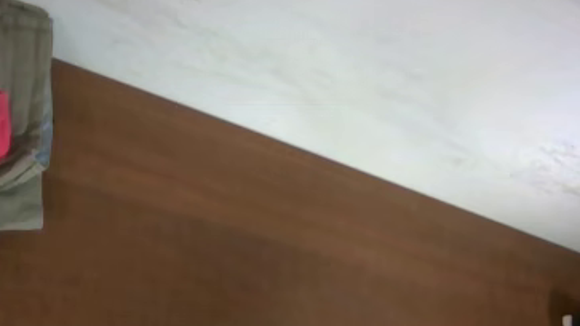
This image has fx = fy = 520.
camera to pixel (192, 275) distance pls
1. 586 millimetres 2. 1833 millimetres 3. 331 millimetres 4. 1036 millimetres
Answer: 1
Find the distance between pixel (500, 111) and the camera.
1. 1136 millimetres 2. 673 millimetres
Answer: 2
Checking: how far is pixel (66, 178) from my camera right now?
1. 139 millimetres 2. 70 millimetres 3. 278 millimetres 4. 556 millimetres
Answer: 4
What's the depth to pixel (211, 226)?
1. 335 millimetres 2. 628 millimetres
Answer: 2
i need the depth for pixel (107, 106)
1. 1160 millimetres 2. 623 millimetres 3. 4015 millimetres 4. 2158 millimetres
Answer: 2
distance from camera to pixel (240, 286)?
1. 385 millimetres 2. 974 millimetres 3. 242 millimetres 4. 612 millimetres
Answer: 4
